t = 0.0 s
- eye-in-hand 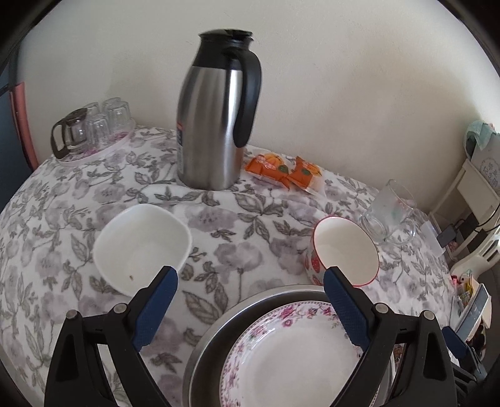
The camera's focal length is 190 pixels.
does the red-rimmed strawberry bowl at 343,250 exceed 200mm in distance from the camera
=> yes
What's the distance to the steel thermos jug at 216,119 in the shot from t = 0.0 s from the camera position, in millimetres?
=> 250mm
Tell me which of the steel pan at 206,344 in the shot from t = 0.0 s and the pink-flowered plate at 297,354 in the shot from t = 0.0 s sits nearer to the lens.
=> the steel pan
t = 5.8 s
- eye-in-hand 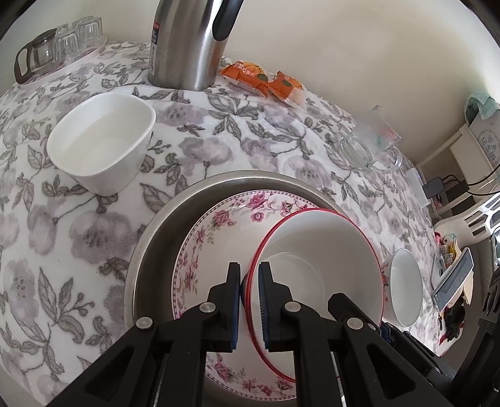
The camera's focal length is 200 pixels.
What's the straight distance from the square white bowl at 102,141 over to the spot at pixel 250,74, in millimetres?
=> 267mm
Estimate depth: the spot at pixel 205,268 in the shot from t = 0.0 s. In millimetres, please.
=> 244mm
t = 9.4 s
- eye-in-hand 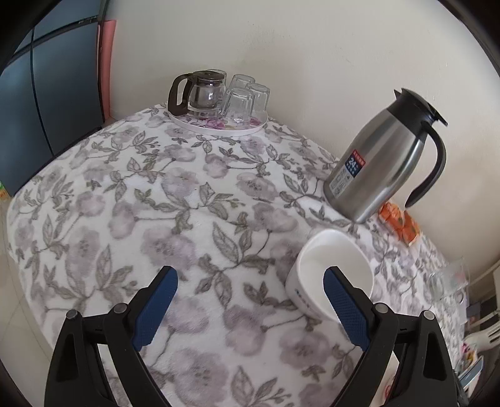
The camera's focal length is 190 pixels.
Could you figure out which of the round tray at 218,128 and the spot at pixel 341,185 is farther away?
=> the round tray at 218,128
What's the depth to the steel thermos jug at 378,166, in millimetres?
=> 254mm
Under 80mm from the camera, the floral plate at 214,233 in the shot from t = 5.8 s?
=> no
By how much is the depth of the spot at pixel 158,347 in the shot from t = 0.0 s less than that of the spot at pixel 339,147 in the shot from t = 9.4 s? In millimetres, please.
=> 319mm
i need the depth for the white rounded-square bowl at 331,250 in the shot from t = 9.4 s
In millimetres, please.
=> 249mm
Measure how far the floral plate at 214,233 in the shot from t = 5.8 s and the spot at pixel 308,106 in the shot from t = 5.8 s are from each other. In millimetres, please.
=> 369mm
